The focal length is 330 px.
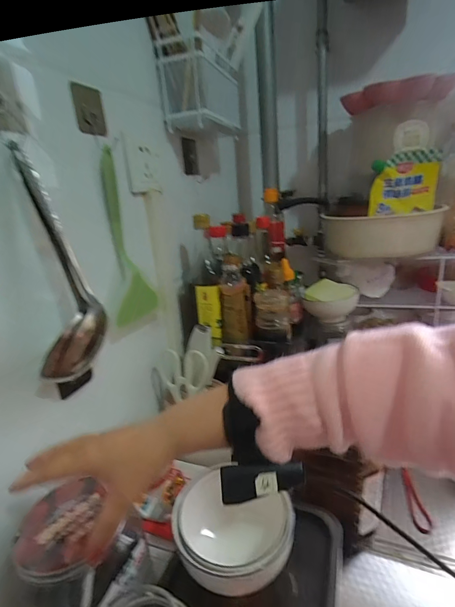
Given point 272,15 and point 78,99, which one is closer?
point 78,99

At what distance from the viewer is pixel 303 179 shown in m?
1.015

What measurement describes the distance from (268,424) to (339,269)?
1.911 ft

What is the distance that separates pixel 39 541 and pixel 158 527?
6.88 inches

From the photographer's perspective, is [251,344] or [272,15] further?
[272,15]

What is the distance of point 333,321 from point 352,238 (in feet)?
0.577

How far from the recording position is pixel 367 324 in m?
0.835

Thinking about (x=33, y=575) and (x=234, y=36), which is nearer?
(x=33, y=575)

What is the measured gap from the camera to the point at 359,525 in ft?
1.500

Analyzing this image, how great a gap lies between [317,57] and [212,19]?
0.269m

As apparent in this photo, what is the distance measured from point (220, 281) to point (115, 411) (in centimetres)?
31.3

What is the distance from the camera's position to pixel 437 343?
22.6cm

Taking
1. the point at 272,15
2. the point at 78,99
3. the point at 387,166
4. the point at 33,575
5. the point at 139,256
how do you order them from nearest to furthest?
the point at 33,575
the point at 78,99
the point at 139,256
the point at 387,166
the point at 272,15

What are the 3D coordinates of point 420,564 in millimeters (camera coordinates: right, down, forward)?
(269, 364, 454)

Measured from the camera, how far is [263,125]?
828 mm

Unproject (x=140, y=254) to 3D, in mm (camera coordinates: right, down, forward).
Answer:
(-133, -76, 499)

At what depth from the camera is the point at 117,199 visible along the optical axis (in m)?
0.457

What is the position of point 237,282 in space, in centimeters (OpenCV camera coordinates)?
(1.8, -3.7, 56.2)

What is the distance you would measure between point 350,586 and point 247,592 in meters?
0.215

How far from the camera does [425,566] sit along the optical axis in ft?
1.483

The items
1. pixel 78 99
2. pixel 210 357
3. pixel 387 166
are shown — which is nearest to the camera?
pixel 78 99

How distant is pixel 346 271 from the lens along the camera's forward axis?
74.8 cm

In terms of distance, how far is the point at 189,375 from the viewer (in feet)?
1.694
